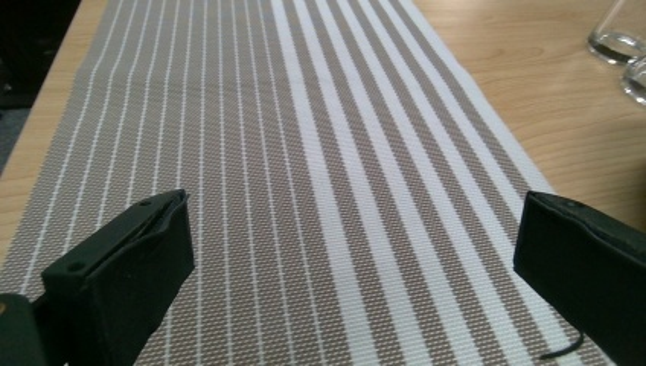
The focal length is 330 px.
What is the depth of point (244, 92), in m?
0.243
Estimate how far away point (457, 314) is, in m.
0.156
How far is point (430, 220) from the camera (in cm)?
18.7
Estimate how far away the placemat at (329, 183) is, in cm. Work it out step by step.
True size ≈ 30.6 cm
Edges: (35, 183), (547, 183)
Apparent size = 547 − 35 = 512 px
Depth = focal length × true size ÷ apparent size = 330 × 30.6 ÷ 512 = 19.7 cm
